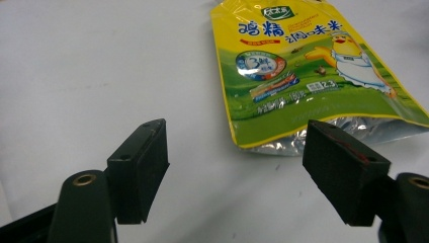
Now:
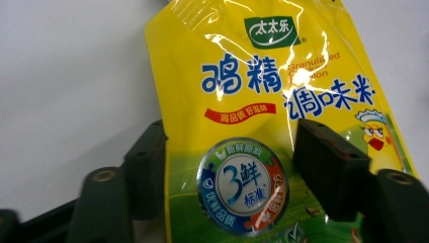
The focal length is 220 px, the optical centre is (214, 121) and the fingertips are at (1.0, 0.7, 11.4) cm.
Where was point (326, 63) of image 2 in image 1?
[310, 20]
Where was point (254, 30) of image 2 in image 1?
[266, 13]
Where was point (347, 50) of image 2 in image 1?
[322, 12]
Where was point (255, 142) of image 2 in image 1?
[267, 52]
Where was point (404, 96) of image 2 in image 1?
[387, 44]
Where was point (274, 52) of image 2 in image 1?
[279, 21]
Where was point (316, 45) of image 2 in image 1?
[304, 14]
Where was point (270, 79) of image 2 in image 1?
[277, 31]
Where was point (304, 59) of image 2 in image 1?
[297, 21]
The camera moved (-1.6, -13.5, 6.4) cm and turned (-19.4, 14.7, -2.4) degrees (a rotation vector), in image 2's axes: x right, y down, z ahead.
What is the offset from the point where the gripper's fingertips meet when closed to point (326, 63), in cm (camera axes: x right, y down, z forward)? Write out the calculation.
In image 1: (310, 20)
Lens distortion: small
With the camera's turn undone = (310, 20) rotated by (19.4, -14.7, 2.4) degrees = (269, -72)
Parallax in y = -72 − 63 = -135 px
Pixels from centre = -72 − 121 = -193 px
Depth = (focal length × move down − pixels from centre × move ahead) / parallax = (220 × (-13.5) − (-193) × 6.4) / (-135) = (-2970 − (-1235.2)) / (-135) = -1734.8 / (-135) = 12.9 cm
Right of the camera = (x − centre x) × depth / focal length = (326 − 214) × 12.9 / 220 = 6.6 cm
Down from the camera = (y − centre y) × depth / focal length = (63 − 121) × 12.9 / 220 = -3.4 cm
From the fingertips = (right, down, depth) − fingertips = (6.6, -3.4, 12.9) − (1.0, 0.7, 11.4) = (5.6, -4.1, 1.5) cm
Would closing now pinch that exact spot? no
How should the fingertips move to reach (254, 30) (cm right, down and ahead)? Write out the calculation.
In image 1: (266, 13)
Lens distortion: small
With the camera's turn undone = (266, 13) rotated by (19.4, -14.7, 2.4) degrees = (221, -95)
Parallax in y = -95 − 30 = -125 px
Pixels from centre = -95 − 121 = -216 px
Depth = (focal length × move down − pixels from centre × move ahead) / parallax = (220 × (-13.5) − (-216) × 6.4) / (-125) = (-2970 − (-1382.4)) / (-125) = -1587.6 / (-125) = 12.7 cm
Right of the camera = (x − centre x) × depth / focal length = (254 − 214) × 12.7 / 220 = 2.3 cm
Down from the camera = (y − centre y) × depth / focal length = (30 − 121) × 12.7 / 220 = -5.3 cm
From the fingertips = (right, down, depth) − fingertips = (2.3, -5.3, 12.7) − (1.0, 0.7, 11.4) = (1.3, -6.0, 1.3) cm
Would closing now pinch that exact spot? no
